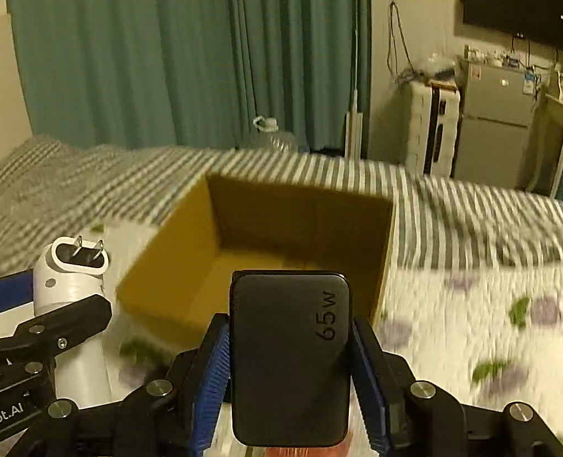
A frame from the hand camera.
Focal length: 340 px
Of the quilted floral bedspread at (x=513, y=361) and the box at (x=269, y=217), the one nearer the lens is the quilted floral bedspread.
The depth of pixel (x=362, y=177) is 55.1 centimeters.
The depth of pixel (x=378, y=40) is 181.1 centimeters.
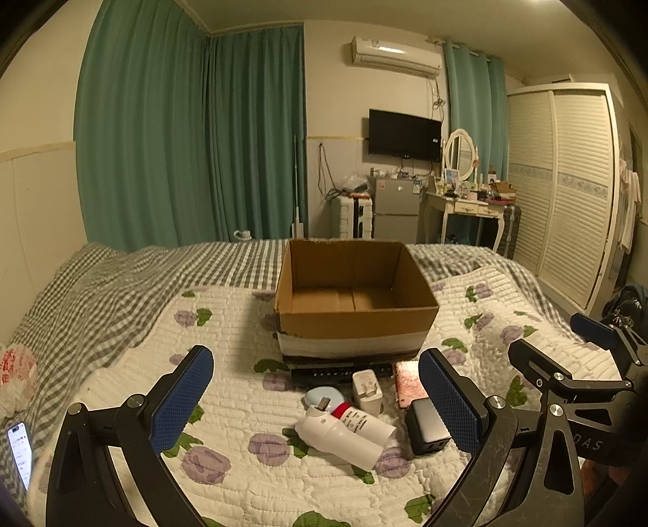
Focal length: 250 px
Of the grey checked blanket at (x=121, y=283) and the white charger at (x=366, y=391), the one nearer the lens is the white charger.
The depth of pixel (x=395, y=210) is 189.8 centimeters.
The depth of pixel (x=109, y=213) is 87.2 centimeters.
